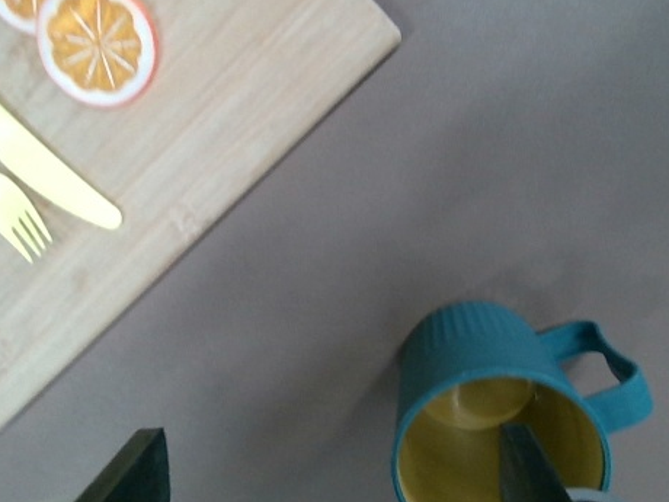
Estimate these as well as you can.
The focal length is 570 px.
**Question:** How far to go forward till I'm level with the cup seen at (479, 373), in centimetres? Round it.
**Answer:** 5 centimetres

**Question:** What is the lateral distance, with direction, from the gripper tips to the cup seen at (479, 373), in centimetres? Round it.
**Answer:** 5 centimetres right

